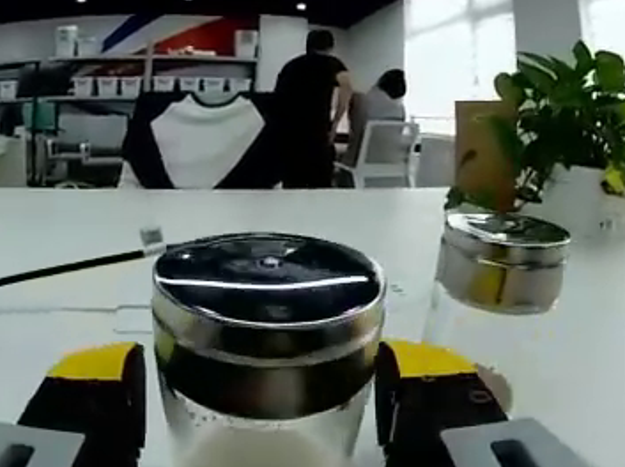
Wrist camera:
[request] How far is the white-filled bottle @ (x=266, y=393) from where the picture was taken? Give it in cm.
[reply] Approximately 6.7 cm.
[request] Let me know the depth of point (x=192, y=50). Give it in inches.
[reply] Roughly 166.6 in.
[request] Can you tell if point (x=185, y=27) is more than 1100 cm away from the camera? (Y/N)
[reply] N
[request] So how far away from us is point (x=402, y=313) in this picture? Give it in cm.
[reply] 32.4 cm, roughly.
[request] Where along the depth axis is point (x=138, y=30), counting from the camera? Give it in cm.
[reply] It's 407.8 cm away.
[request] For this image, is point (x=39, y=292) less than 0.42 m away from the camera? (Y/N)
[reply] Y
